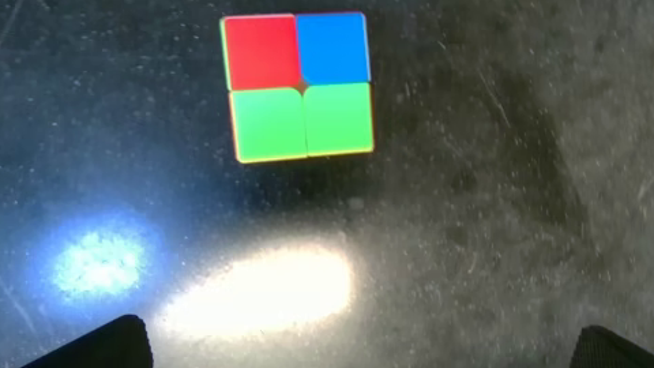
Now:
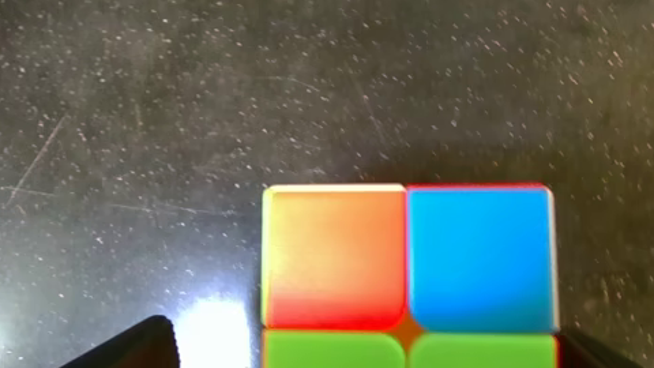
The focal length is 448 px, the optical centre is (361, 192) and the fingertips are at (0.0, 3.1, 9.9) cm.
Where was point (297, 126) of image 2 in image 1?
out of view
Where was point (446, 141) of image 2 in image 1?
[312, 4]
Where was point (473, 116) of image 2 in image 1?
out of view
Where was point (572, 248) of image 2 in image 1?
[389, 66]
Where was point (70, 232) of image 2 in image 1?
[51, 79]
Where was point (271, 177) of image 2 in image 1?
[200, 31]
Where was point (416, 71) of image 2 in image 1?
out of view
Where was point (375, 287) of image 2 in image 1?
[283, 65]
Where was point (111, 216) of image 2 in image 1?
[83, 65]
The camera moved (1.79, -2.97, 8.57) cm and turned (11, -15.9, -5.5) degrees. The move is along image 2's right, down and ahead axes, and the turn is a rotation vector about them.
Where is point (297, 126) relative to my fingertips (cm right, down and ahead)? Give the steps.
Match in image 1: out of view, so can't triangulate
Estimated depth ≈ 13.1 cm
Right of the camera = (x − centre x) × depth / focal length = (297 − 361) × 13.1 / 448 = -1.9 cm
Down from the camera = (y − centre y) × depth / focal length = (126 − 192) × 13.1 / 448 = -1.9 cm
Offset = (right, down, depth) − fingertips = (-1.9, -1.9, 13.1) − (0.0, 3.1, 9.9) = (-1.9, -5.0, 3.2) cm
Would closing now pinch that exact spot? no
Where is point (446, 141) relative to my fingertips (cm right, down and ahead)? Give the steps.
Match in image 1: (312, 4)
Lens distortion: small
Without the rotation = (312, 4) rotated by (-11, 15.9, 5.5) degrees = (450, 100)
Shift in y = 100 − 141 = -41 px
Pixels from centre = 100 − 192 = -92 px
Depth = (focal length × move down − pixels from centre × move ahead) / shift = (448 × (-2.97) − (-92) × 8.57) / (-41) = (-1330.56 − (-788.44)) / (-41) = -542.12 / (-41) = 13.2 cm
Right of the camera = (x − centre x) × depth / focal length = (446 − 361) × 13.2 / 448 = 2.5 cm
Down from the camera = (y − centre y) × depth / focal length = (141 − 192) × 13.2 / 448 = -1.5 cm
Offset = (right, down, depth) − fingertips = (2.5, -1.5, 13.2) − (0.0, 3.1, 9.9) = (2.5, -4.6, 3.3) cm
Would closing now pinch that exact spot? no
